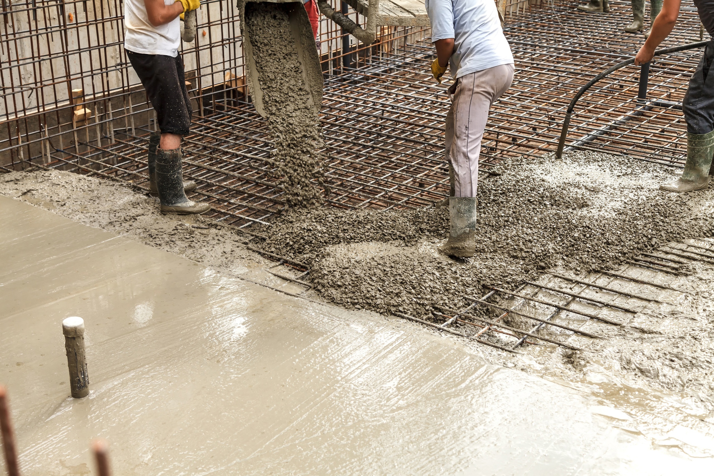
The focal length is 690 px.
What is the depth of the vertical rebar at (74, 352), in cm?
219.9
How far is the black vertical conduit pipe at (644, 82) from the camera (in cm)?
567.2
